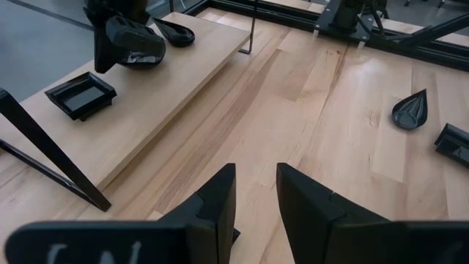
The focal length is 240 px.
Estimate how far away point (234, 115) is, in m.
0.39
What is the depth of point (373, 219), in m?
0.06
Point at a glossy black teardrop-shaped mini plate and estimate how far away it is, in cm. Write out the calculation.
Location: (411, 108)
Opposite edges: (406, 98), (419, 126)
Size in pixels = √((419 − 406)² + (126 − 98)²) = 31 px
True size ≈ 5.3 cm
Distance from the camera = focal length × true size ÷ size in pixels = 240 × 5.3 ÷ 31 = 41.0 cm
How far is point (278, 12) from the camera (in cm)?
62.1
